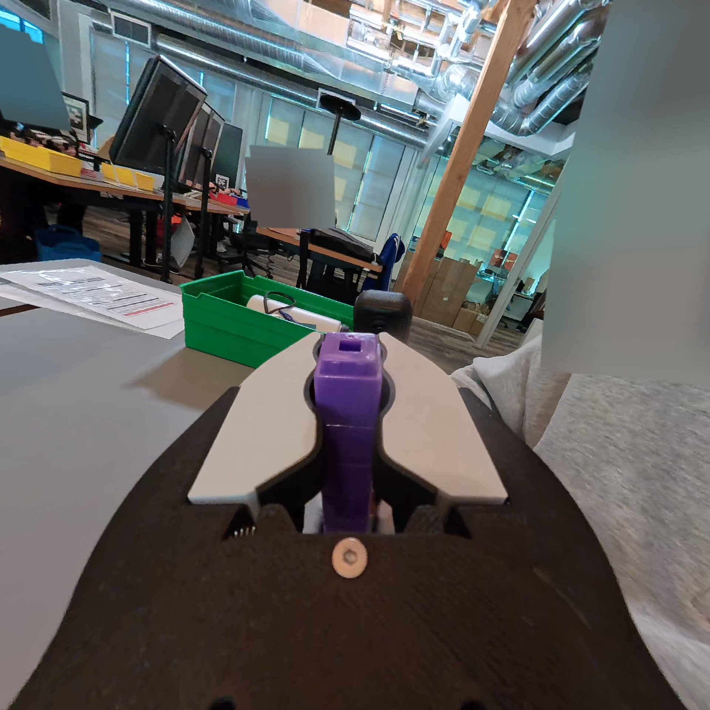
Q1. Give me the depth of the surface at (6, 483).
a) 19 in
b) 9 in
A1. b) 9 in

Q2. How much distance separates the camera from the surface at (102, 488)?
a) 10 in
b) 20 in
c) 14 in
d) 28 in
A2. a) 10 in

Q3. So how far away from us is the surface at (564, 479) in this picture?
a) 6 in
b) 10 in
A3. b) 10 in

Q4. please estimate depth for the surface at (69, 272)
a) 46 in
b) 24 in
A4. b) 24 in

Q5. the depth at the surface at (406, 482)? No need to be exact.
A5. 3 in

Q6. Which is nearest the camera out of the surface at (486, 337) and the surface at (139, 219)?
a) the surface at (486, 337)
b) the surface at (139, 219)
A6. b) the surface at (139, 219)

Q7. How far is the surface at (6, 483) from the surface at (564, 479)?
a) 18 in
b) 33 in
A7. a) 18 in

